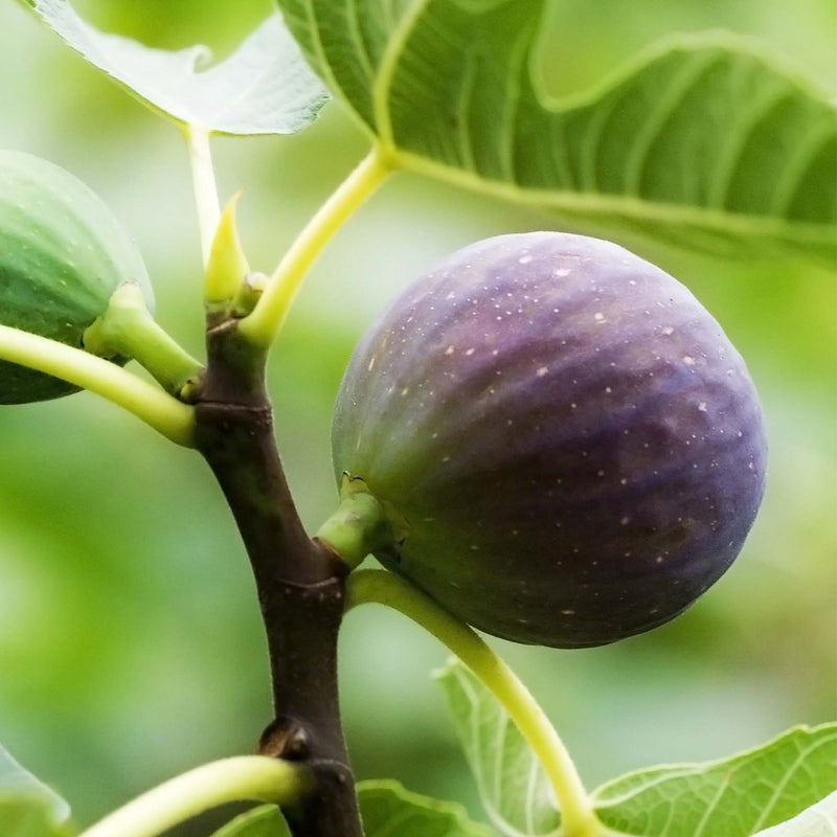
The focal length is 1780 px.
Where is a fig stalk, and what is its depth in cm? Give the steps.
Location: (141, 341)
Edges: (106, 311), (194, 385)
Size in pixels = sqrt((194 - 106)^2 + (385 - 311)^2) = 115 px
Physical size: about 1.3 cm
Depth = focal length * physical size / size in pixels = 1780 * 1.3 / 115 = 20.1 cm
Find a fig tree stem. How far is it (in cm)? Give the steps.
Location: (311, 248)
Edges: (248, 340), (380, 150)
Size in pixels = sqrt((380 - 248)^2 + (340 - 150)^2) = 231 px
Physical size: about 2.5 cm
Depth = focal length * physical size / size in pixels = 1780 * 2.5 / 231 = 19.3 cm
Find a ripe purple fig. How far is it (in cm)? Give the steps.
Location: (556, 439)
Edges: (389, 311), (725, 568)
Size in pixels = sqrt((725 - 389)^2 + (568 - 311)^2) = 423 px
Physical size: about 4.7 cm
Depth = focal length * physical size / size in pixels = 1780 * 4.7 / 423 = 19.8 cm
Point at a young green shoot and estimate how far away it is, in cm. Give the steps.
Location: (225, 262)
Edges: (219, 310), (236, 191)
Size in pixels = sqrt((236 - 219)^2 + (310 - 191)^2) = 120 px
Physical size: about 1.3 cm
Depth = focal length * physical size / size in pixels = 1780 * 1.3 / 120 = 19.3 cm
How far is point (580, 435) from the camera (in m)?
0.193
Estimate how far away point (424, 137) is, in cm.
18.7
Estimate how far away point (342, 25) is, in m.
0.184
